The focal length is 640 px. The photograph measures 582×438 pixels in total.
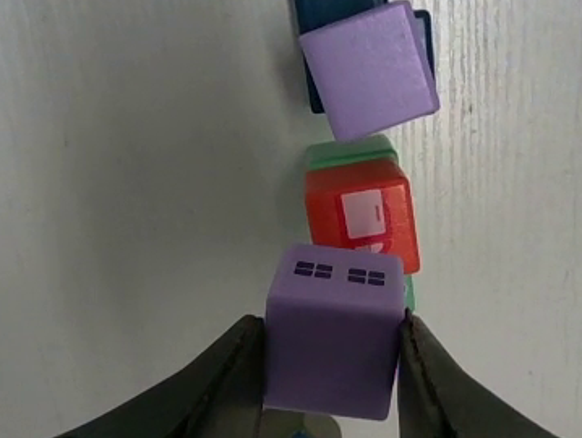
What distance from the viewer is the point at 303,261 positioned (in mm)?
150

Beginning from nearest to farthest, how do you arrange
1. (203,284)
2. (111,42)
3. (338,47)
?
(338,47) < (111,42) < (203,284)

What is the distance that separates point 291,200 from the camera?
0.791ft

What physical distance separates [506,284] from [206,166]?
12.7 cm

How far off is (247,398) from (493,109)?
0.512ft

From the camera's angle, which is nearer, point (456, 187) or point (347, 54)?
point (347, 54)

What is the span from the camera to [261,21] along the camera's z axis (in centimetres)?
22.2

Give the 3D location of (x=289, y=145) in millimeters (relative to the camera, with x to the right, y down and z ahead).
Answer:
(0, -27, 235)

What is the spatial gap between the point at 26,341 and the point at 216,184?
3.99 inches

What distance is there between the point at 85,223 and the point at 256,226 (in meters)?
0.063

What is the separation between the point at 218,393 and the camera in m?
0.096

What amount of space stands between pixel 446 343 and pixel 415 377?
0.165 meters

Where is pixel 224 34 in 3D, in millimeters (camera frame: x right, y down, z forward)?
(-22, -62, 223)

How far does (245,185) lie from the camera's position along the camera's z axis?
9.43 inches

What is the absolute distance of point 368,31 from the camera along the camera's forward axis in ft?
0.543

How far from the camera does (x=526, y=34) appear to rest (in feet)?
0.724

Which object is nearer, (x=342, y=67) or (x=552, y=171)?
(x=342, y=67)

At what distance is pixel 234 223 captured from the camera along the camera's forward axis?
0.244 meters

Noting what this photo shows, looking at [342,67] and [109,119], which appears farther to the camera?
[109,119]

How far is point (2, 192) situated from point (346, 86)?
0.464 ft

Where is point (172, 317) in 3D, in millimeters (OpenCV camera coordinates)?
(-46, 39, 257)

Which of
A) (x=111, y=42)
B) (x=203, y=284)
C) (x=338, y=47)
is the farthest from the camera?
(x=203, y=284)

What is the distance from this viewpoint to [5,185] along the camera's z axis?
24.1cm
